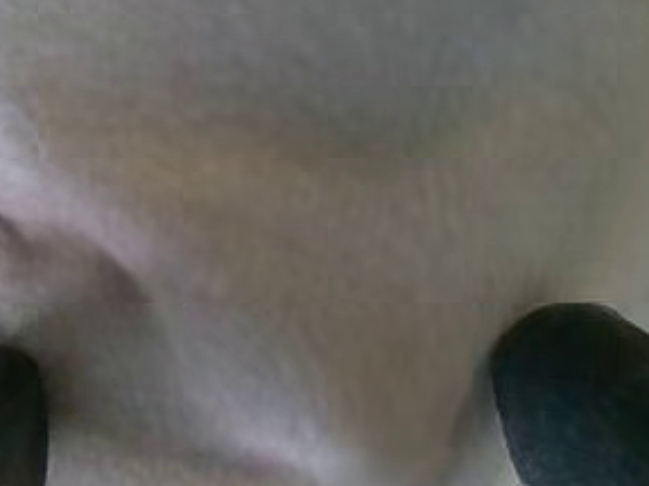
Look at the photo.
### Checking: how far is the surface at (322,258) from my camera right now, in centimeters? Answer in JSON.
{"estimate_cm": 8.1}

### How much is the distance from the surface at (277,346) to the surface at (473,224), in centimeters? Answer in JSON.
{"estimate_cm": 2.3}

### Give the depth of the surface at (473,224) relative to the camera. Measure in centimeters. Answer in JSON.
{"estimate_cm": 8.9}

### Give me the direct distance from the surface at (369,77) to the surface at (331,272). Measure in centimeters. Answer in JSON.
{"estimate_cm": 1.7}

